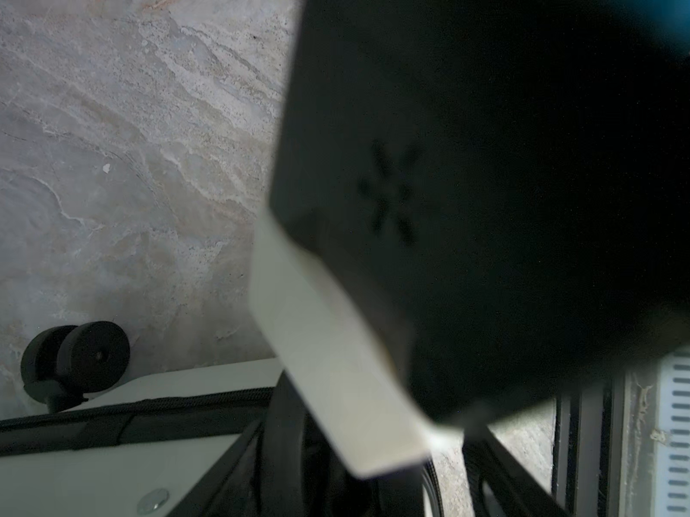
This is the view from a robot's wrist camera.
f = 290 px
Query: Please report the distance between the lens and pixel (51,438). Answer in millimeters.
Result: 164 mm.
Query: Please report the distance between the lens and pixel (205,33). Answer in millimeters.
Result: 298 mm.
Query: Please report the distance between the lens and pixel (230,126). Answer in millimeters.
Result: 295 mm.
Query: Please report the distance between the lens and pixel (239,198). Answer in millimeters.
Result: 292 mm.
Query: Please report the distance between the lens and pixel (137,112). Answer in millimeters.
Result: 305 mm.
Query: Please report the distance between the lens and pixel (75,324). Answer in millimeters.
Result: 282 mm.
